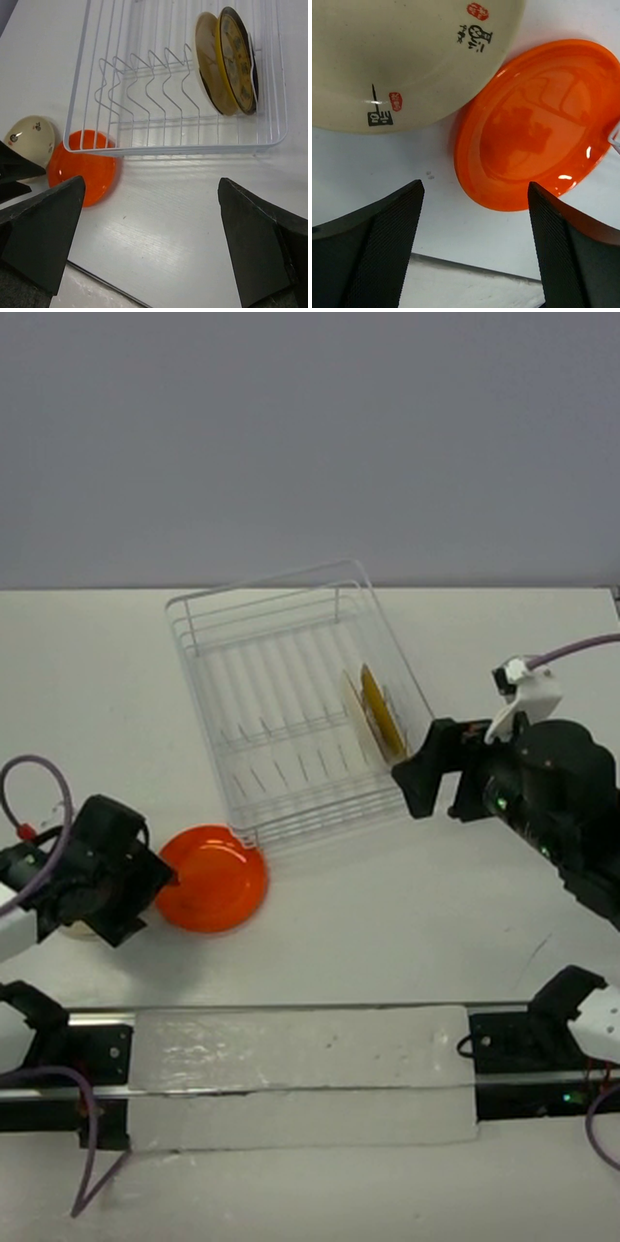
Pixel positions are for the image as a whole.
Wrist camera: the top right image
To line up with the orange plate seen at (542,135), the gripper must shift right.
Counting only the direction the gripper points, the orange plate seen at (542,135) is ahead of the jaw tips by 2.4 inches.
